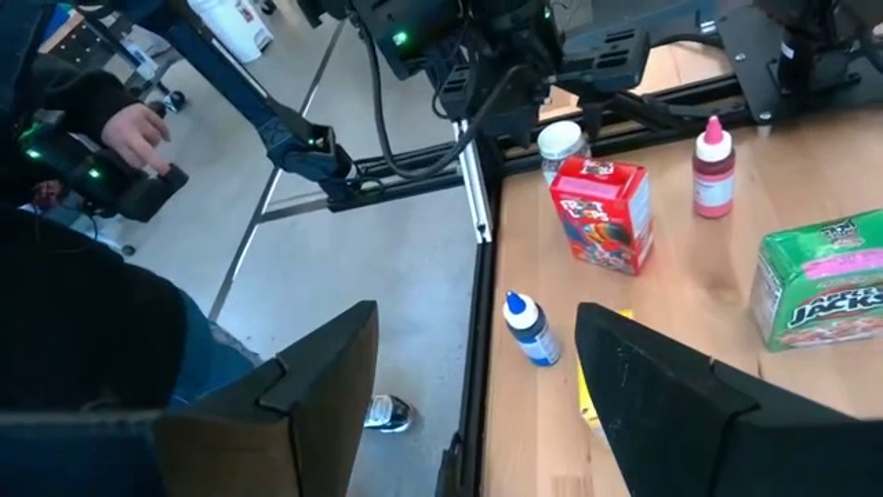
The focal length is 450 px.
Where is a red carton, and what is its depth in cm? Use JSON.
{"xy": [599, 187], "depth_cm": 38.5}
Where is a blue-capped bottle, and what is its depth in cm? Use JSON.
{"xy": [522, 312], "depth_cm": 37.8}
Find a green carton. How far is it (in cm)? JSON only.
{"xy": [817, 291], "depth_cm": 29.5}
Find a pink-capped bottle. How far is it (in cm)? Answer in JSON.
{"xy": [715, 152], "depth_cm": 39.4}
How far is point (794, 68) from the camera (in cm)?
45.7
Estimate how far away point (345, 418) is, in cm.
8.1
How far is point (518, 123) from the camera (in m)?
0.352
